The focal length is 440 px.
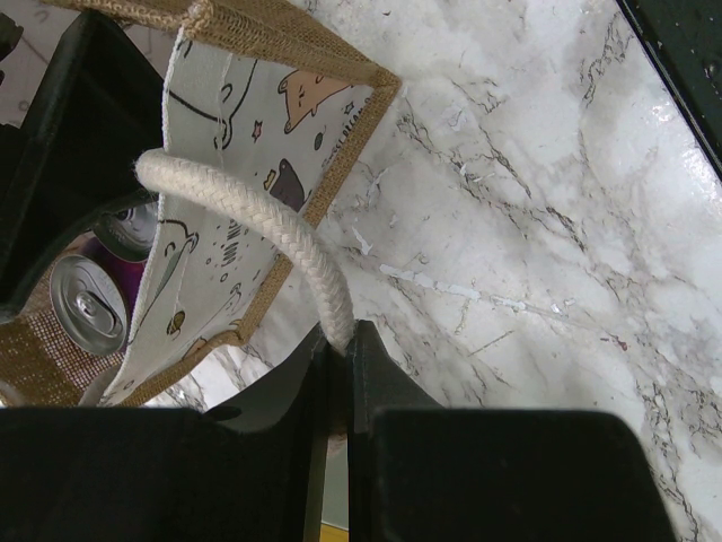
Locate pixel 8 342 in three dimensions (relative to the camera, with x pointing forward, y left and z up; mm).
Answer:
(212, 173, -32)

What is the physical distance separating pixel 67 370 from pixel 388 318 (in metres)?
0.182

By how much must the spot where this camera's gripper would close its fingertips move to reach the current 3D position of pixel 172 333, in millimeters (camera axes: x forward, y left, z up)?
(40, 76, -6)

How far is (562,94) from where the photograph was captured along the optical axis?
0.221m

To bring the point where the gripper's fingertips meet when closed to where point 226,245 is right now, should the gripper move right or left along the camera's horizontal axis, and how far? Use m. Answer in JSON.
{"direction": "left", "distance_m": 0.053}

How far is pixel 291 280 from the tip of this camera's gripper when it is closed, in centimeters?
16.7

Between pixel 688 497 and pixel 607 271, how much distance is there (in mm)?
140

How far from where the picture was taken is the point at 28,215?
0.119 metres

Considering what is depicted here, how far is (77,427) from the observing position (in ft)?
0.111

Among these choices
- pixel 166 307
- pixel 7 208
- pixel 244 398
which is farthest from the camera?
pixel 166 307

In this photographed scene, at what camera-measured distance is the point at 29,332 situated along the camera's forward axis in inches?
8.72

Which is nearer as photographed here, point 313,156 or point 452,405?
point 313,156

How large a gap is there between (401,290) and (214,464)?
0.818 ft

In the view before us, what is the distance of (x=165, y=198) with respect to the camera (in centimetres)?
13.4

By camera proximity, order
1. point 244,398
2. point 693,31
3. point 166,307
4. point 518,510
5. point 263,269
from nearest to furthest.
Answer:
point 518,510, point 244,398, point 166,307, point 693,31, point 263,269

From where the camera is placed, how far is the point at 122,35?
143mm

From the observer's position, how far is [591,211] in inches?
9.05

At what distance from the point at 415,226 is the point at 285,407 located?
201 mm

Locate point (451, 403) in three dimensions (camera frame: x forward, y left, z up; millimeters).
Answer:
(288, -57, -83)

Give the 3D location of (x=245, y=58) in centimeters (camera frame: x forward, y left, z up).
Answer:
(14.1, 3.8, 7.0)

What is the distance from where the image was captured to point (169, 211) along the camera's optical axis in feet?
0.459

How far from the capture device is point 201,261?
0.178 meters

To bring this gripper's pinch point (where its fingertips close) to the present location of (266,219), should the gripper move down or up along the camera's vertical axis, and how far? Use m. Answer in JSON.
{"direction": "up", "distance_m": 0.033}

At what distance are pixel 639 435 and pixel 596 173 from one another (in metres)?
0.151

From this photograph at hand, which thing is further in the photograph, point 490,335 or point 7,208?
point 490,335

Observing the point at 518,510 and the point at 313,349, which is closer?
the point at 518,510

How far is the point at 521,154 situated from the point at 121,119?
188 millimetres
